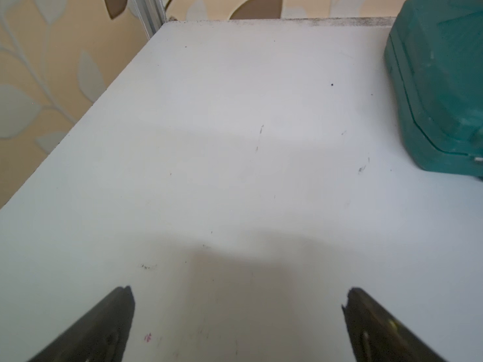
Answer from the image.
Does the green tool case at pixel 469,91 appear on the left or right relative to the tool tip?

Right.

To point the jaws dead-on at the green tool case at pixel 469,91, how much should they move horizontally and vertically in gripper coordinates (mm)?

155 millimetres right / 69 millimetres up.

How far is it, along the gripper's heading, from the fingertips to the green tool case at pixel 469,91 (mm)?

92 millimetres.

